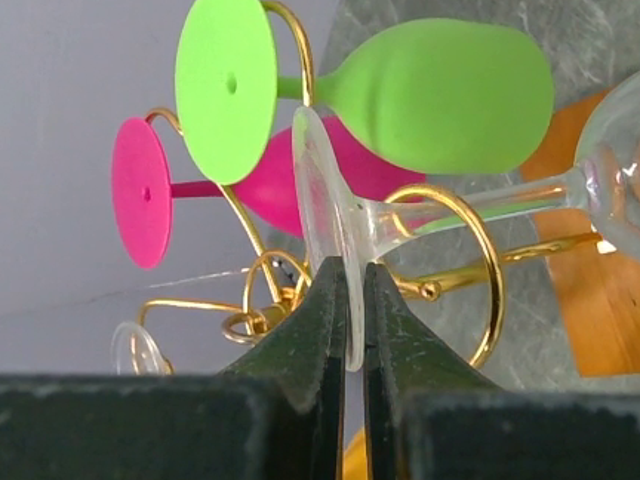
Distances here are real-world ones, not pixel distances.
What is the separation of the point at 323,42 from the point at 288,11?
523 millimetres

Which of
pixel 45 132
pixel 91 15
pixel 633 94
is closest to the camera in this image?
pixel 633 94

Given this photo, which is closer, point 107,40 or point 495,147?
point 495,147

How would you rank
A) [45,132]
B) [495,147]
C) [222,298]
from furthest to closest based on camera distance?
[222,298], [45,132], [495,147]

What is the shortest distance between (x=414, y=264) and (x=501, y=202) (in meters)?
0.450

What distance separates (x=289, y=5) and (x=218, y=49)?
17.84 inches

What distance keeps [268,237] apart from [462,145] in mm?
573

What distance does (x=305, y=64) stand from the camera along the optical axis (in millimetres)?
187

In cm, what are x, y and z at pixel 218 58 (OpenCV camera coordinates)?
(-3.9, -7.0, 22.2)

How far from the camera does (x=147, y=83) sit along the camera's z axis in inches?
23.50

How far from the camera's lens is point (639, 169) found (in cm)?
15.4

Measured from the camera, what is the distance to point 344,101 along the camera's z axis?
247 mm

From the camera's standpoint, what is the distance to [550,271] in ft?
1.544

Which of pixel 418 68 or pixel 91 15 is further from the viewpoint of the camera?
pixel 91 15

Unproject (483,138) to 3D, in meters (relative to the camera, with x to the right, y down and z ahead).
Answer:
(0.079, -0.049, 0.271)

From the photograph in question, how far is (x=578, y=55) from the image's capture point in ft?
1.469

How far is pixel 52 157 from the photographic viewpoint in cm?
58.6

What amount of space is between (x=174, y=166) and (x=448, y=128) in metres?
0.473

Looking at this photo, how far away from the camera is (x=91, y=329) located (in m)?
0.670

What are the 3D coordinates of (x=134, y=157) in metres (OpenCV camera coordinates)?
(-0.092, -0.041, 0.294)

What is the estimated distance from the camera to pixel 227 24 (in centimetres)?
21.2

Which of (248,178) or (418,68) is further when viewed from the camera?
(248,178)

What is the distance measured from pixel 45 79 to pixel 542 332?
504 millimetres
